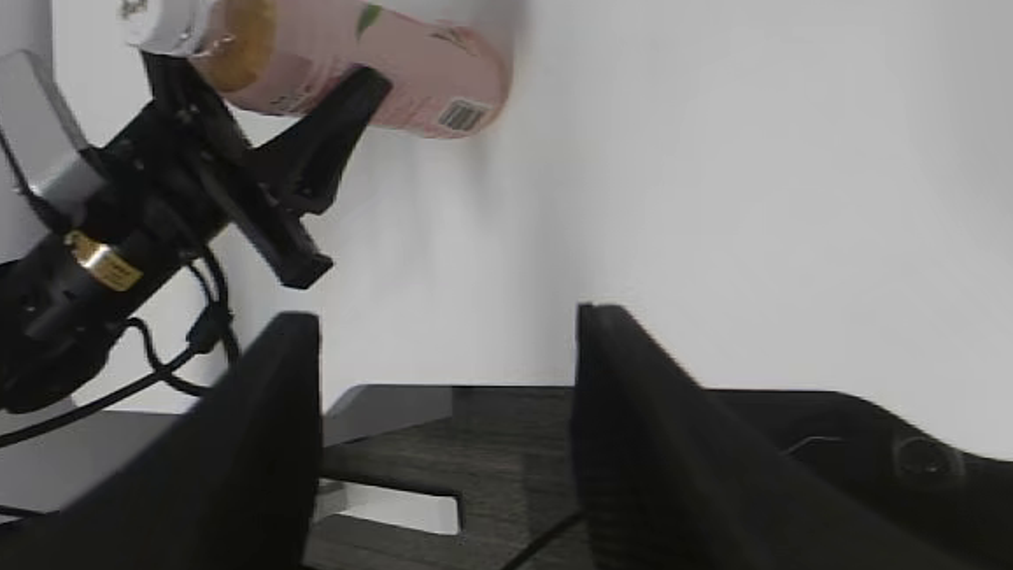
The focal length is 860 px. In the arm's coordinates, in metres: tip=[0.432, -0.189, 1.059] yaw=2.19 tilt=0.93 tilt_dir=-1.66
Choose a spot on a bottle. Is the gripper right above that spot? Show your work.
Bottle: pixel (353, 49)
Going straight down, the gripper lands at: (976, 317)
Gap right in the image ≈ -0.204 m
Gap up in the image ≈ 0.119 m
Image right, in the arm's axes = (cos(yaw), sin(yaw)) = (cos(2.19), sin(2.19)) = (-0.580, 0.814)
Image up, in the arm's axes = (-sin(yaw), cos(yaw)) = (-0.814, -0.580)
Move = gap right × image right + gap up × image up = -0.204 × (-0.580, 0.814) + 0.119 × (-0.814, -0.580) = (0.021, -0.235) m
Target = tip + move = (0.432, -0.189) + (0.021, -0.235) = (0.453, -0.424) m
Length of the move = √(0.021² + (-0.235)²) = 0.236 m
Lined up (within 0.02 m)? 0.236 ≥ 0.02, so no
